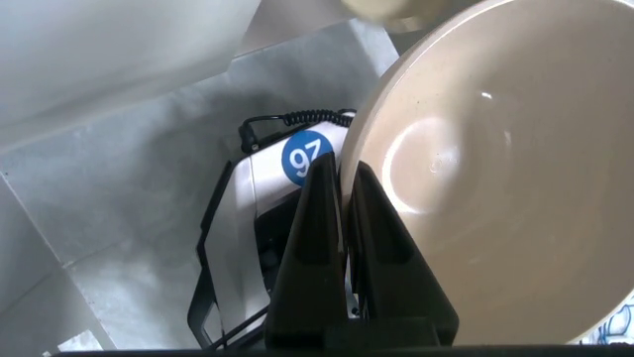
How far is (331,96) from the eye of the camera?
0.78m

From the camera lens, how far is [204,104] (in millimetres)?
665

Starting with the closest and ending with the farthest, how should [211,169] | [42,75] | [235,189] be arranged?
[42,75] → [235,189] → [211,169]

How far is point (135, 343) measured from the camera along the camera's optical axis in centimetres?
65.7

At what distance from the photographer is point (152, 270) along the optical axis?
25.72 inches

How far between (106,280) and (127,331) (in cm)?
12.1

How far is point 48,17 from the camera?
0.18 m

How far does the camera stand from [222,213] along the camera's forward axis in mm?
483

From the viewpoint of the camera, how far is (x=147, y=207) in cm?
63.3

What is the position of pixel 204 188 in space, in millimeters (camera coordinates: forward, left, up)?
(671, 234, -13)

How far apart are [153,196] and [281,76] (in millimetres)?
373

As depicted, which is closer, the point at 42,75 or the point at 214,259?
the point at 42,75

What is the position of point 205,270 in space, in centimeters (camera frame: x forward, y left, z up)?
(49.5, 17.1, -13.5)

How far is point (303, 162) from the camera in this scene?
522 millimetres

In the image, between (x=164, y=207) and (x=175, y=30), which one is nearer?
(x=175, y=30)

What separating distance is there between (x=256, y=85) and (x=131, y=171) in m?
0.31

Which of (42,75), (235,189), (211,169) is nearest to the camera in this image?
(42,75)

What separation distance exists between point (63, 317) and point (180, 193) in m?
0.28

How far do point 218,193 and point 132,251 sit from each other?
28.9 centimetres

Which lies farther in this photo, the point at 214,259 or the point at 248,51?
the point at 248,51

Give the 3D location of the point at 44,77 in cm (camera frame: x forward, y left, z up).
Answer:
(26.8, 23.0, 8.8)

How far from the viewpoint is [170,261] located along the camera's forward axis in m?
0.67

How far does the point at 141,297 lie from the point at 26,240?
0.22 m
